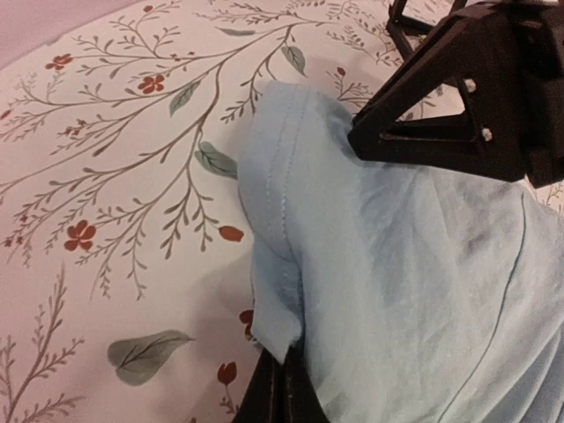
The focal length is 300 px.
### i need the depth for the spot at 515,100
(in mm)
The camera sees the spot at 515,100 at a depth of 81 millimetres.

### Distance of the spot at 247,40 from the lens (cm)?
The distance from the camera to the spot at 247,40 is 17.6 centimetres.

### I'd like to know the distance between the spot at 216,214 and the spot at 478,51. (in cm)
The distance separating the spot at 216,214 and the spot at 478,51 is roughly 11.8 centimetres.

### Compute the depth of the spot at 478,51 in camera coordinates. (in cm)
From where the picture was taken, the spot at 478,51 is about 7.8 centimetres away.

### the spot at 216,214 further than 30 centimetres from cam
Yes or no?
no

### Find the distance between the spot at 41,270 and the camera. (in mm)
From where the picture was taken, the spot at 41,270 is about 94 millimetres away.

